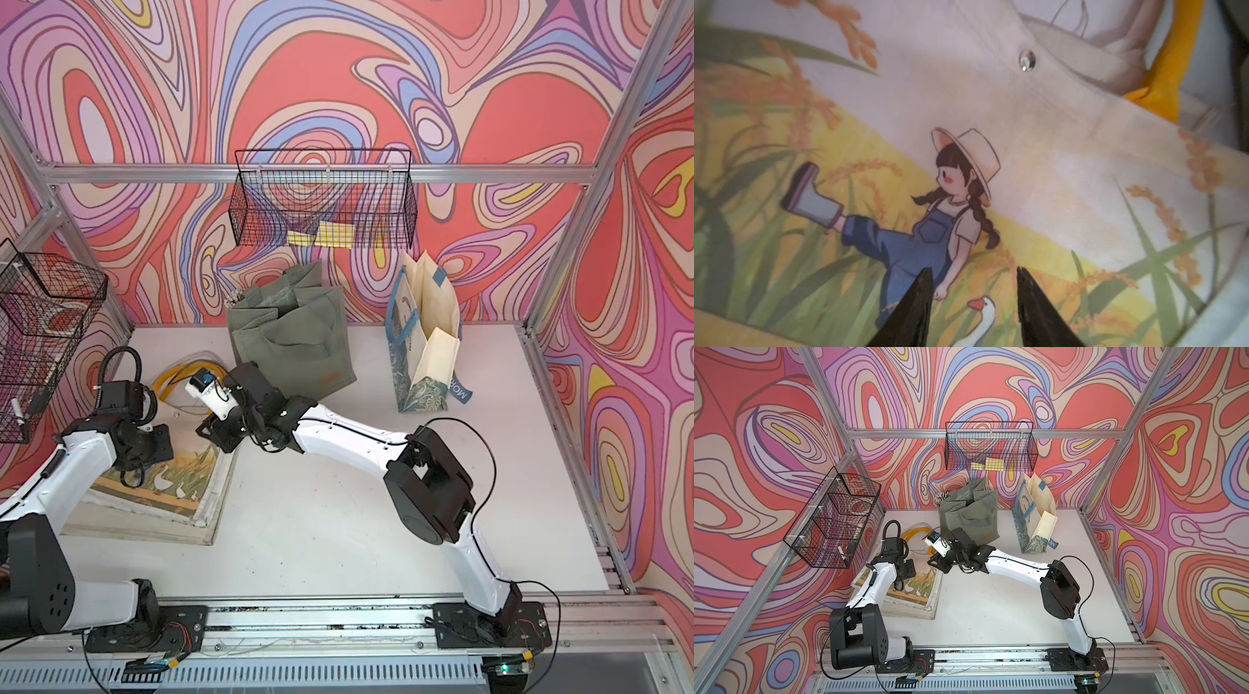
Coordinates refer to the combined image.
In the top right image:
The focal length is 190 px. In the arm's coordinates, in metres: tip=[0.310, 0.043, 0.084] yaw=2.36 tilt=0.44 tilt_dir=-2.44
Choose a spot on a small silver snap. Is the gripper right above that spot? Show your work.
Small silver snap: at (1027, 60)
Where the gripper would land: (970, 248)
Error right in the image ≈ 0.034 m
Error up in the image ≈ 0.112 m
Image right, in the arm's axes = (cos(yaw), sin(yaw)) = (cos(2.36), sin(2.36)) = (-0.710, 0.704)
Image up, in the arm's axes = (-sin(yaw), cos(yaw)) = (-0.704, -0.710)
Move = error right · image right + error up · image up = 0.034 · (-0.710, 0.704) + 0.112 · (-0.704, -0.710) = (-0.103, -0.056) m
Target = tip + move = (0.310, 0.043) + (-0.103, -0.056) = (0.207, -0.013) m
Distance to move = √((-0.103)² + (-0.056)²) = 0.117 m
Lined up (within 0.02 m)? 0.117 ≥ 0.02, so no
